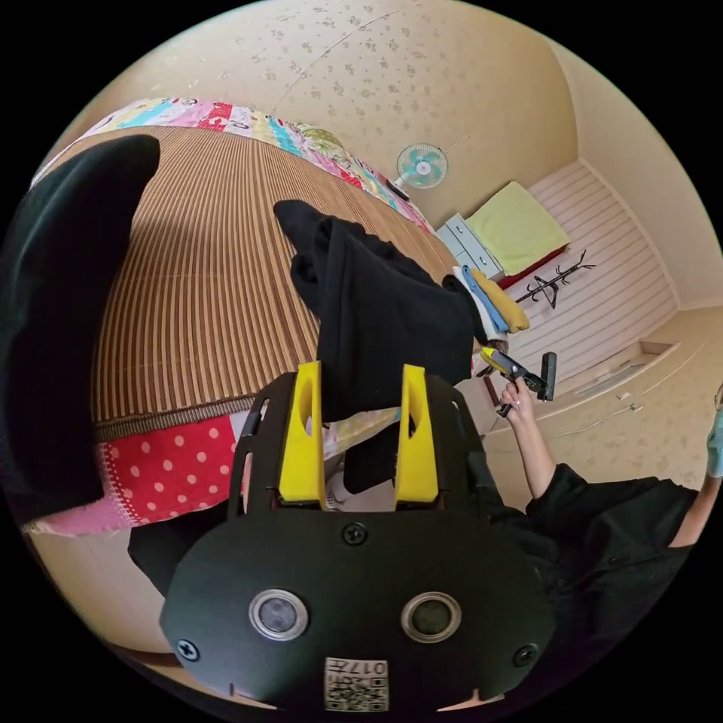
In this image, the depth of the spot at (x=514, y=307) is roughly 768 mm.
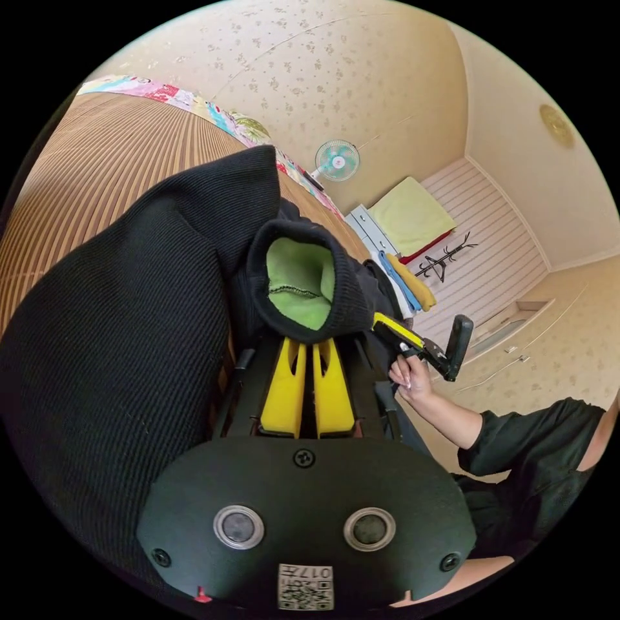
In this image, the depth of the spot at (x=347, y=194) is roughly 1918 mm.
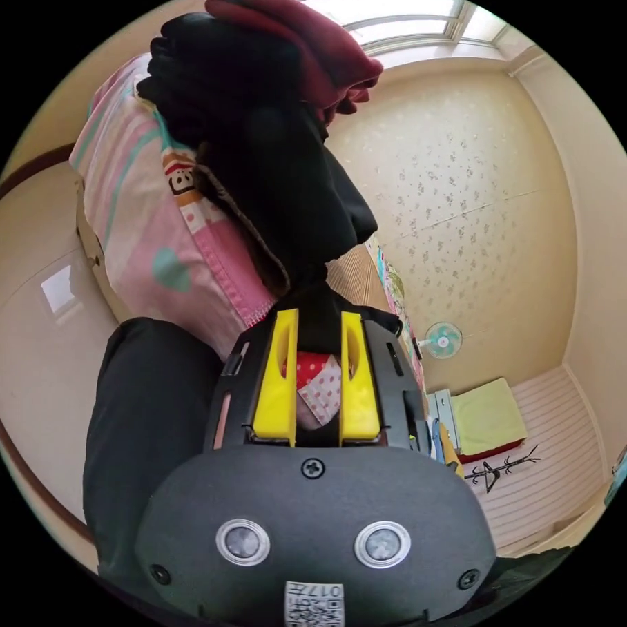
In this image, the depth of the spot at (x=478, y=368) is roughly 1857 mm.
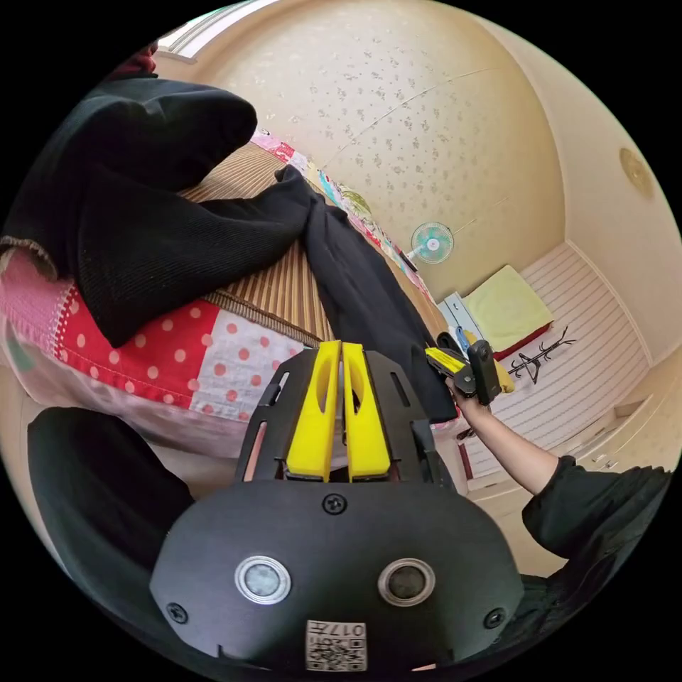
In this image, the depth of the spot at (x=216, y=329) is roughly 130 mm.
